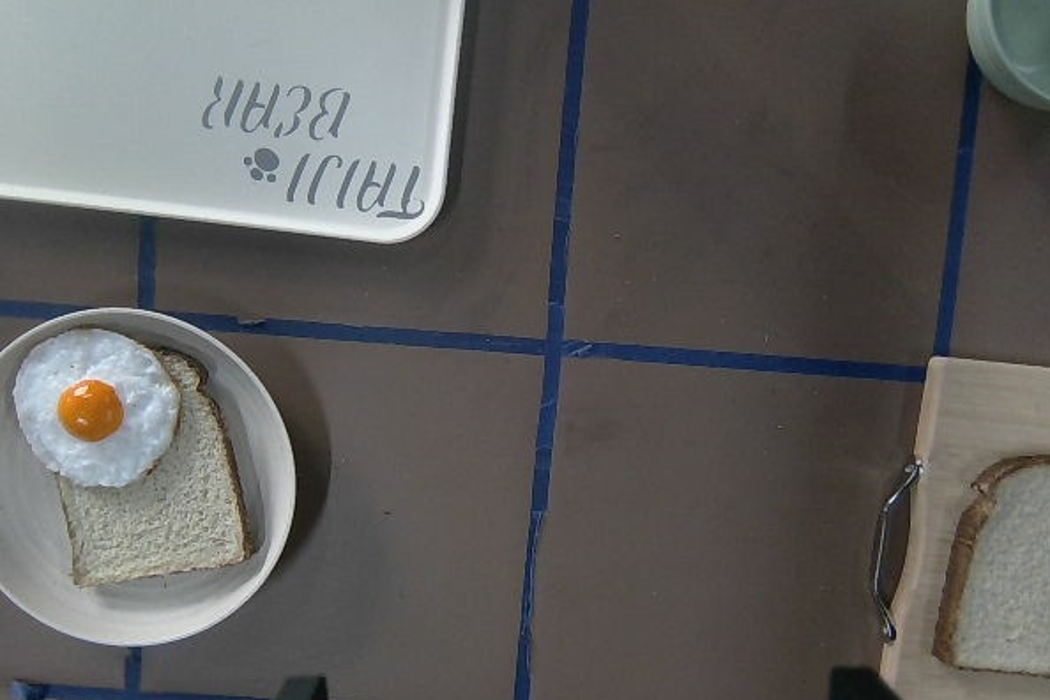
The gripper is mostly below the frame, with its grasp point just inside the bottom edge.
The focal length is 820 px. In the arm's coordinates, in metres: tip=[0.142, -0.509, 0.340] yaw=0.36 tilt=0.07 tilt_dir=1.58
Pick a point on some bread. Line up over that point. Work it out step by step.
Bread: at (1006, 619)
Going straight down, the gripper lands at: (521, 463)
Gap right in the picture ≈ 0.290 m
Gap up in the picture ≈ -0.098 m
Picture right, in the arm's axes = (cos(yaw), sin(yaw)) = (cos(0.36), sin(0.36)) = (0.936, 0.352)
Picture up, in the arm's axes = (-sin(yaw), cos(yaw)) = (-0.352, 0.936)
Move = gap right × picture right + gap up × picture up = 0.290 × (0.936, 0.352) + (-0.098) × (-0.352, 0.936) = (0.306, 0.010) m
Target = tip + move = (0.142, -0.509) + (0.306, 0.010) = (0.448, -0.499) m
Distance to move = √(0.306² + 0.010²) = 0.306 m
Lined up to begin with (within 0.02 m)? 0.306 ≥ 0.02, so no
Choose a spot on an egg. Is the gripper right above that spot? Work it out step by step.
Egg: at (94, 393)
Going straight down, the gripper lands at: (521, 463)
Gap right in the picture ≈ -0.237 m
Gap up in the picture ≈ 0.050 m
Picture right, in the arm's axes = (cos(yaw), sin(yaw)) = (cos(0.36), sin(0.36)) = (0.936, 0.352)
Picture up, in the arm's axes = (-sin(yaw), cos(yaw)) = (-0.352, 0.936)
Move = gap right × picture right + gap up × picture up = -0.237 × (0.936, 0.352) + 0.050 × (-0.352, 0.936) = (-0.239, -0.037) m
Target = tip + move = (0.142, -0.509) + (-0.239, -0.037) = (-0.097, -0.546) m
Distance to move = √((-0.239)² + (-0.037)²) = 0.242 m
Lined up (within 0.02 m)? 0.242 ≥ 0.02, so no
